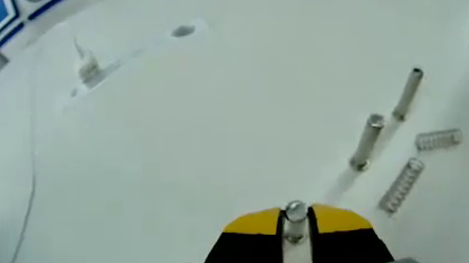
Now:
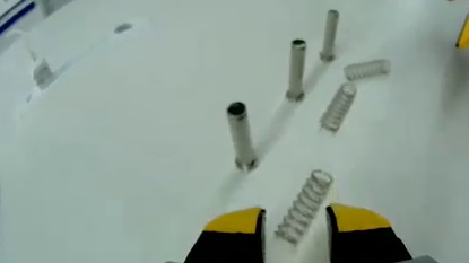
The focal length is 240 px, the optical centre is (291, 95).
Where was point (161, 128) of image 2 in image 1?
[211, 172]
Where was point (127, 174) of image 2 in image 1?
[169, 216]
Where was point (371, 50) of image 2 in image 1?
[445, 108]
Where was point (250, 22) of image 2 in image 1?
[321, 50]
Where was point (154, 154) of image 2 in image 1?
[200, 201]
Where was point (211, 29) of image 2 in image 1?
[278, 54]
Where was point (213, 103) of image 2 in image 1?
[270, 154]
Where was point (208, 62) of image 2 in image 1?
[271, 99]
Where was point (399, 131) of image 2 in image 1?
[453, 217]
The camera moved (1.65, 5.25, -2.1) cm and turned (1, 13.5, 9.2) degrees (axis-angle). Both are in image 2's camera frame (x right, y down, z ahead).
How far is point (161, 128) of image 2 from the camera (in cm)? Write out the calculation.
Match in image 1: (211, 172)
Lens distortion: too large to triangulate
Depth ≈ 18.6 cm
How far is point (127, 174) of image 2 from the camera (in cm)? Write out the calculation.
Match in image 1: (169, 216)
Lens distortion: too large to triangulate
Depth ≈ 14.9 cm
